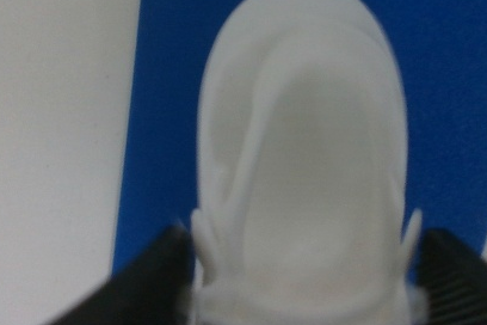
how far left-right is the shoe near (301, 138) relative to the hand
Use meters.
0.001 m right
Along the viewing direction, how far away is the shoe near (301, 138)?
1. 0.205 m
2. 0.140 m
2
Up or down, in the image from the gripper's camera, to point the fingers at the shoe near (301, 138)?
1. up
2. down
1
